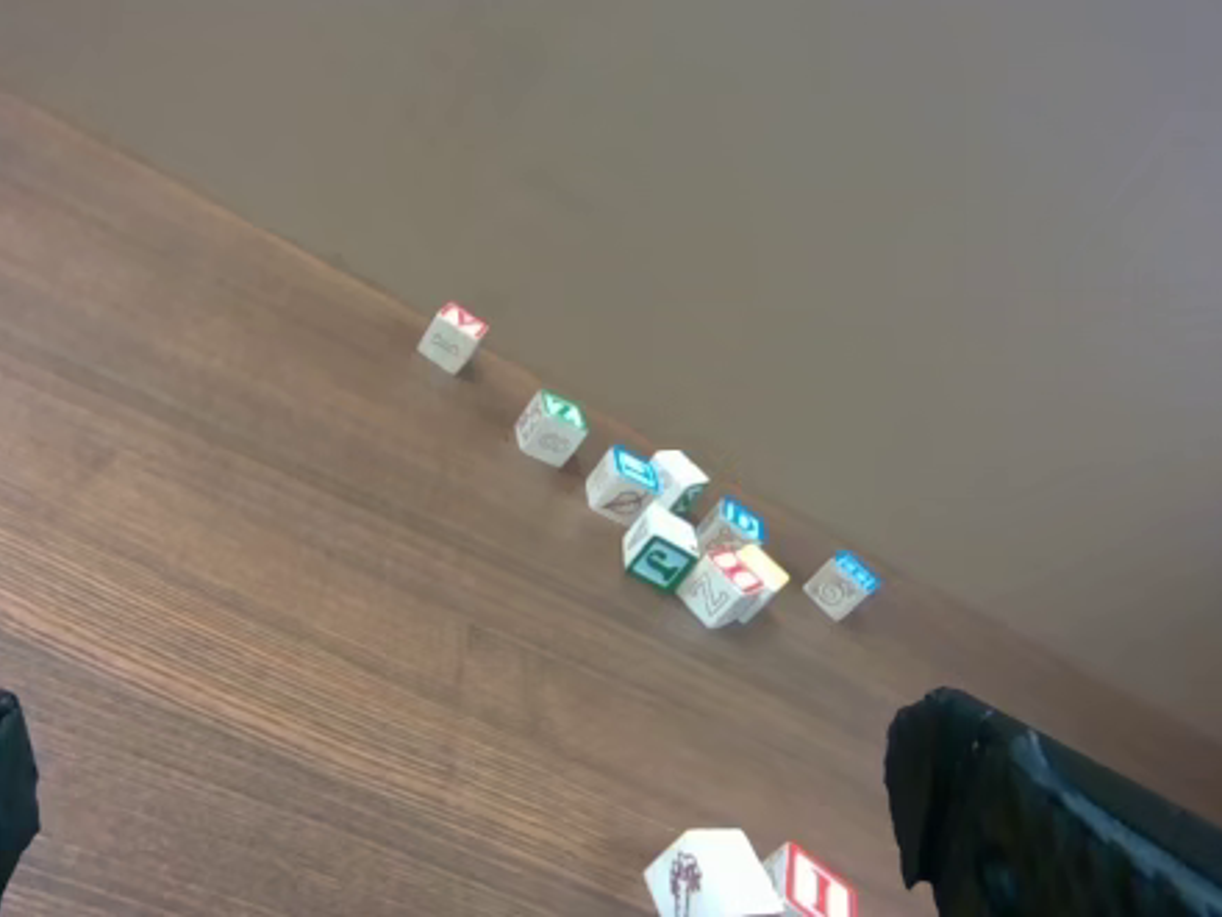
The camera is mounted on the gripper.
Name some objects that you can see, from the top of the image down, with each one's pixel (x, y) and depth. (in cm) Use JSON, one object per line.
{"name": "white letter block", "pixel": [454, 334], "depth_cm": 56.7}
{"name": "white letter block", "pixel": [551, 429], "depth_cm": 53.7}
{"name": "white letter block", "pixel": [681, 479], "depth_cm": 55.9}
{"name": "white letter block", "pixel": [620, 487], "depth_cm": 52.5}
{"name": "white letter block", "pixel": [729, 523], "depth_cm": 54.0}
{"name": "white letter block", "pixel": [659, 548], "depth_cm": 48.8}
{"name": "white letter block", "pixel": [842, 582], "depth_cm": 57.7}
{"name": "white letter block", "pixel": [720, 584], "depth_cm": 48.8}

